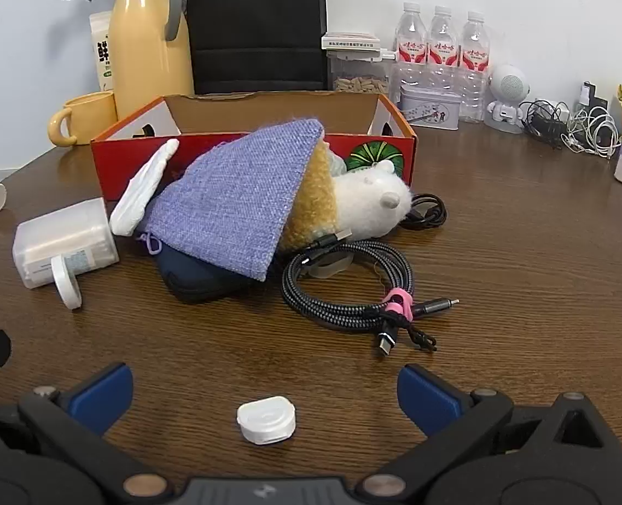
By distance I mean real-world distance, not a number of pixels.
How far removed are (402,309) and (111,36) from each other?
62.1 centimetres

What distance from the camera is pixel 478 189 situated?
45.2cm

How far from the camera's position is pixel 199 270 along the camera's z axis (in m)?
0.258

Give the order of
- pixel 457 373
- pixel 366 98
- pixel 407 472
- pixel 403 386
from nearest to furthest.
pixel 407 472
pixel 403 386
pixel 457 373
pixel 366 98

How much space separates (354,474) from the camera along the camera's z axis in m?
0.169

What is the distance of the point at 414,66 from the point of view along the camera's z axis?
0.703 meters

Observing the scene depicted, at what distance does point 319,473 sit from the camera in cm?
17.0

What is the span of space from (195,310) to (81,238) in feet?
0.374

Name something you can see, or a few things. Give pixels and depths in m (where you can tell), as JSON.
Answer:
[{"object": "braided cable", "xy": [348, 291]}, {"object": "white disc", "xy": [67, 282], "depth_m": 0.236}, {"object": "small white cap", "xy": [266, 419], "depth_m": 0.180}, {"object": "red cardboard box", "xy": [386, 144], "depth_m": 0.369}, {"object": "translucent plastic box", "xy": [63, 242], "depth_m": 0.275}, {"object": "plush toy", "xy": [365, 204], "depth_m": 0.298}]

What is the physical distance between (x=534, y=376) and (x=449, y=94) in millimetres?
575

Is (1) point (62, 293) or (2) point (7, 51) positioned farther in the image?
(2) point (7, 51)

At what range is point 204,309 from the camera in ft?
0.872

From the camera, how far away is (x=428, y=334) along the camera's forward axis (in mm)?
251

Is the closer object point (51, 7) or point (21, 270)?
point (21, 270)

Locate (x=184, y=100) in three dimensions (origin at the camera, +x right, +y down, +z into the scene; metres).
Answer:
(-0.185, -0.232, 0.562)

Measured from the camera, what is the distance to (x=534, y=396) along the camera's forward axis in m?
0.206

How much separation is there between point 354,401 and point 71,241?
0.238 metres

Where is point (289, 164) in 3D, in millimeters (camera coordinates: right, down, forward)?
(-12, -50, 226)
